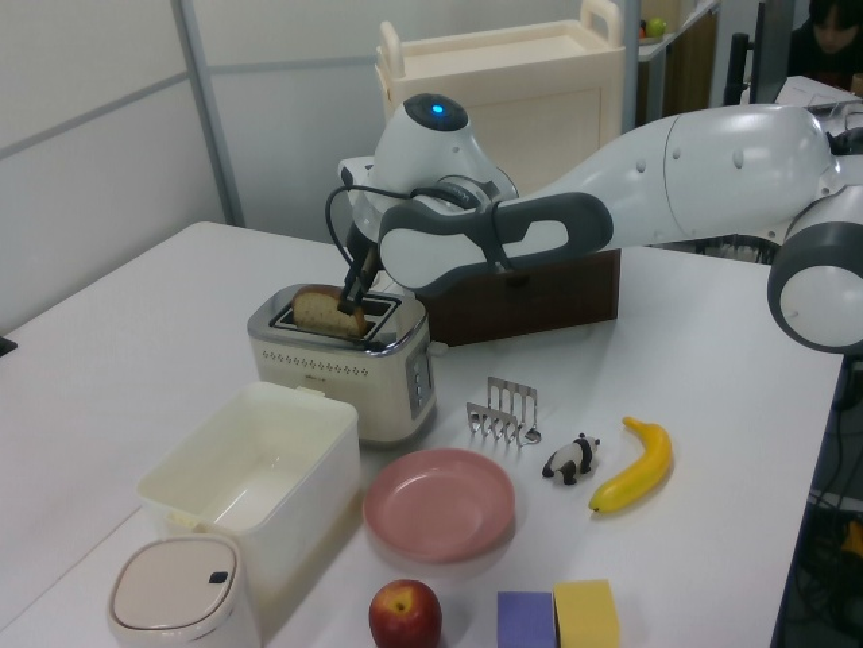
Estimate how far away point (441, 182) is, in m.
0.868
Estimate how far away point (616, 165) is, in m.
0.711
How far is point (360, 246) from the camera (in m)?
0.993
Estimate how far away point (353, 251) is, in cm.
100.7
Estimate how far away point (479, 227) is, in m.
0.767
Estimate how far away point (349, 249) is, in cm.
101.2
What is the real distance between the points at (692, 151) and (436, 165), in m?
0.289
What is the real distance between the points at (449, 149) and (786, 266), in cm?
37.1
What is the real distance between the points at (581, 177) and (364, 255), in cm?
35.2
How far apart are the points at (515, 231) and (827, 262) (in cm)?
26.4
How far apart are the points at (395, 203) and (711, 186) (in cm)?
36.9
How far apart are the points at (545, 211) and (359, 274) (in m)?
0.357
